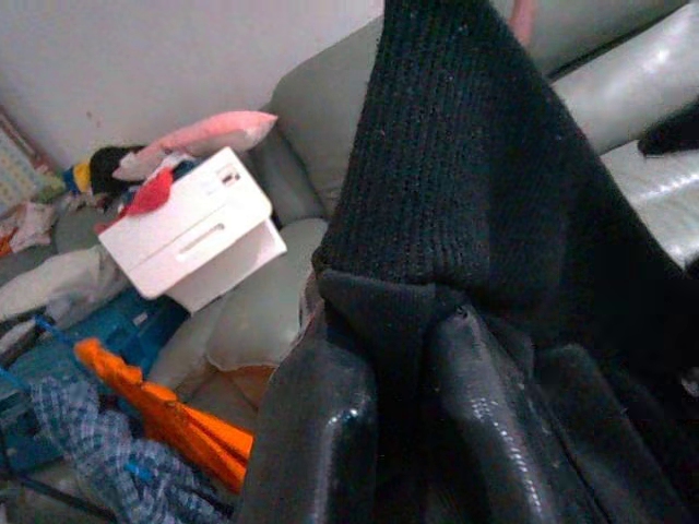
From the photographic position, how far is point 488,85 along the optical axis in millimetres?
76

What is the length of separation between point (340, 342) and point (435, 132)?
0.119ft

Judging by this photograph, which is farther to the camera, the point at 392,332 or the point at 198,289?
the point at 198,289

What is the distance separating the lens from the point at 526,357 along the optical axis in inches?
3.92

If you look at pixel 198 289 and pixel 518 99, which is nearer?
pixel 518 99

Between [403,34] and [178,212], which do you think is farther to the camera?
[178,212]

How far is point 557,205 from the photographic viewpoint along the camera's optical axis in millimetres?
93

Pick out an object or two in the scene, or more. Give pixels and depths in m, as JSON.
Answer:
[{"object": "black knit", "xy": [471, 187], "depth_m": 0.077}]

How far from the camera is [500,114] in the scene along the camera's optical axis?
7.9cm

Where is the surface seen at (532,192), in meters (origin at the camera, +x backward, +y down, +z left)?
(-0.089, -0.013, -0.036)

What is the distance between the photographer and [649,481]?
0.297ft

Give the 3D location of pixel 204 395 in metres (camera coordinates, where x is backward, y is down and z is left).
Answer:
(-0.890, 0.275, 0.298)

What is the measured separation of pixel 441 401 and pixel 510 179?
0.046 m

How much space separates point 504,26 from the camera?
0.074 meters

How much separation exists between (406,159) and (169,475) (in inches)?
22.84

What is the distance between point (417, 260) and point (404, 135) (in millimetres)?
20

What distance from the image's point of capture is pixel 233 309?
35.78 inches

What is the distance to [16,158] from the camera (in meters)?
1.476
